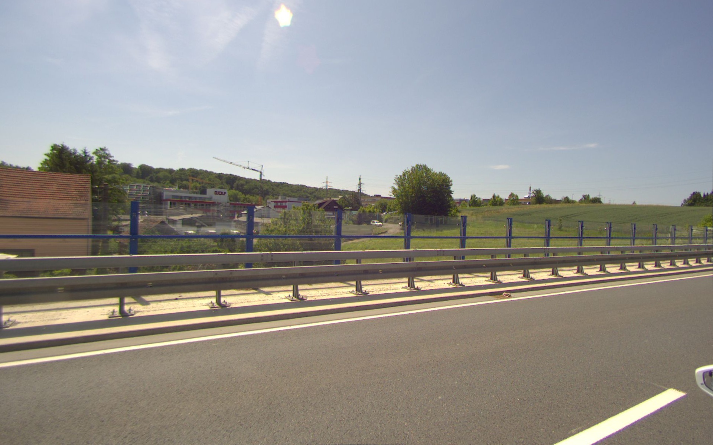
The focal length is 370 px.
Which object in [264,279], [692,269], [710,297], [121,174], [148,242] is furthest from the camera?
[121,174]

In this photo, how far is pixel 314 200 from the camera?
1627 inches

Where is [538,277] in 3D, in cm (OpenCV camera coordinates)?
(469, 132, 955)

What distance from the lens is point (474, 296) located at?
7489mm

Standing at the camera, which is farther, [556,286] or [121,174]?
[121,174]

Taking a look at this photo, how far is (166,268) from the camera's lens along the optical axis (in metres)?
5.29

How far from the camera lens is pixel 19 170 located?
43.8 m

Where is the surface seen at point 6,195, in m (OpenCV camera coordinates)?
(-40.06, -3.27, 41.48)

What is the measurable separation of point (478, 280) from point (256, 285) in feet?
16.7

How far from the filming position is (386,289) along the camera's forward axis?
7.35 meters

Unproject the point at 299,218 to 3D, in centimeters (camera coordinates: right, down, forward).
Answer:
(-629, -64, 3879)

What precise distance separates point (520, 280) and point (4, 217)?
53.8m

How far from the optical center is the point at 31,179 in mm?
43875

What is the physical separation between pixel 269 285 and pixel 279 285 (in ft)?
0.66

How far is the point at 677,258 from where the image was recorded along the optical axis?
15603 mm

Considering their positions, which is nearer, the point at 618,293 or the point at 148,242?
the point at 618,293

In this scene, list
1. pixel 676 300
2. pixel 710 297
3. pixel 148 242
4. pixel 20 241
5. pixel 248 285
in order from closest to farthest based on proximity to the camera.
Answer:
pixel 248 285 → pixel 676 300 → pixel 710 297 → pixel 148 242 → pixel 20 241

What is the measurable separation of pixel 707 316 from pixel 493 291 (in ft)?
11.3

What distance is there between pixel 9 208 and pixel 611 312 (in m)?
55.5

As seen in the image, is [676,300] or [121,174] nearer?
[676,300]

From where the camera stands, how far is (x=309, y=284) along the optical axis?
7230mm

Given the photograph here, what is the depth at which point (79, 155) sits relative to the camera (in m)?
54.4

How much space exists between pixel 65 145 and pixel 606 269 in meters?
69.4
